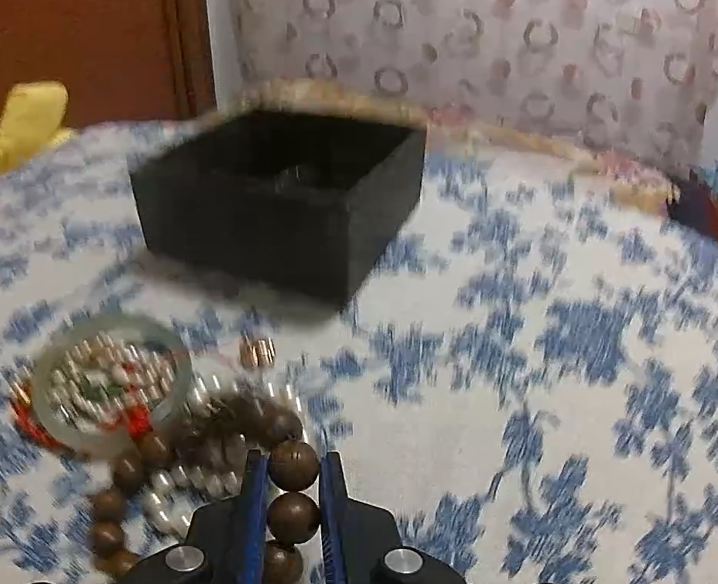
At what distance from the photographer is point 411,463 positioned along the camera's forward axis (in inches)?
6.43

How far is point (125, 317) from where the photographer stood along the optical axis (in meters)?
0.203

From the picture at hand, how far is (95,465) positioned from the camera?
5.97 inches

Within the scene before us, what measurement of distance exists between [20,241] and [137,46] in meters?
1.063

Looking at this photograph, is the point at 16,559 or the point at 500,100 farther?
the point at 500,100

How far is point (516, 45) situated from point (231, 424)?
2.083 meters

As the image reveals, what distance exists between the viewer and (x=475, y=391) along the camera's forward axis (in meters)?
0.192

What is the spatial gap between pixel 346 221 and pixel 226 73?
235.7 cm

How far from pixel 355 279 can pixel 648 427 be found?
154 millimetres

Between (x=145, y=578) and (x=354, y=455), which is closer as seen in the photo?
(x=145, y=578)

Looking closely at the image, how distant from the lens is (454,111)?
2.022 m

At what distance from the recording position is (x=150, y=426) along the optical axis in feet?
0.519

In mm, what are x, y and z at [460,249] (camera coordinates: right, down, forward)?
(60, -26, 278)

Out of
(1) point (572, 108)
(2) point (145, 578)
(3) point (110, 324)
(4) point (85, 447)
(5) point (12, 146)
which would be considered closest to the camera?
(2) point (145, 578)

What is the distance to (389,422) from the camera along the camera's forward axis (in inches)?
7.01

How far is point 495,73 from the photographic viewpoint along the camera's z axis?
1860mm

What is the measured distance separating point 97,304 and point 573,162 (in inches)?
49.57

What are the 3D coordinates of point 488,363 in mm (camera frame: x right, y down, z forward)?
(58, 30, 205)

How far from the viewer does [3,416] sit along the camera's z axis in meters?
0.164

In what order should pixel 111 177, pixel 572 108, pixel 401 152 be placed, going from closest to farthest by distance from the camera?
pixel 401 152 < pixel 111 177 < pixel 572 108

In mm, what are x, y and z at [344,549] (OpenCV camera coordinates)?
(-2, 47, 79)

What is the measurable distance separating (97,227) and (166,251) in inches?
3.26
